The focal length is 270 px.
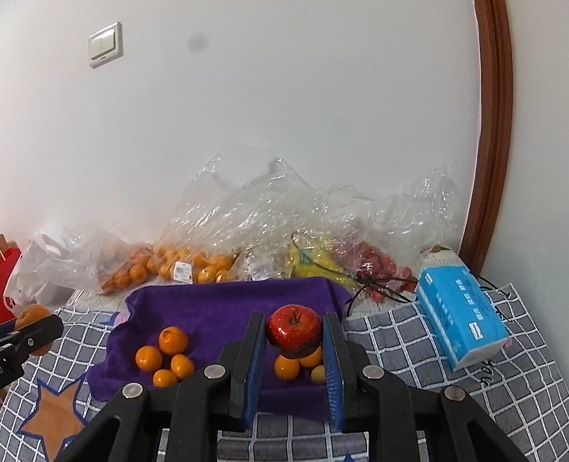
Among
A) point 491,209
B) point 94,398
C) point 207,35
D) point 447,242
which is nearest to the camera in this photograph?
point 94,398

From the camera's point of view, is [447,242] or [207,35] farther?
[447,242]

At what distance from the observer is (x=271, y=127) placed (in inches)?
18.79

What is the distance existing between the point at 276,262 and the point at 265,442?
29.6 centimetres

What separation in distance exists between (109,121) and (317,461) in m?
0.672

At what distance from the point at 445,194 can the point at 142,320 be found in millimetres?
643

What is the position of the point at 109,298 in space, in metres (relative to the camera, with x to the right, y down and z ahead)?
(-0.375, 0.136, 0.478)

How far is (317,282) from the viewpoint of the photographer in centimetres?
43.8

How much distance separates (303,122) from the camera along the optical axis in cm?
47.3

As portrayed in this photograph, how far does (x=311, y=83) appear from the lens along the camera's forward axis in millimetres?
439

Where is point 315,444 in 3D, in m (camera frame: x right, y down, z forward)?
(0.032, 0.227, 0.223)

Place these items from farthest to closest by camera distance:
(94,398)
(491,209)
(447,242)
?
(447,242), (491,209), (94,398)

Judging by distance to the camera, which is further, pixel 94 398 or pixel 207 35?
pixel 207 35

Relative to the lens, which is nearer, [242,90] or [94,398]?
[94,398]

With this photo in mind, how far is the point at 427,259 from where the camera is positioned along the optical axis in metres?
0.519

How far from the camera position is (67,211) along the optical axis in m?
0.542

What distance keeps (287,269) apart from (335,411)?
0.401 meters

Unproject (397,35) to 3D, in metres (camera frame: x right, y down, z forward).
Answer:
(0.206, -0.375, 0.382)

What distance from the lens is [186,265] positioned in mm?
501

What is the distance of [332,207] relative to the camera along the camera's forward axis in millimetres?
456

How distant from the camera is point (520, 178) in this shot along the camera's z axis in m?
0.387

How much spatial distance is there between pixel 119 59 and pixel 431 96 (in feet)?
2.065

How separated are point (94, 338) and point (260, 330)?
0.464m
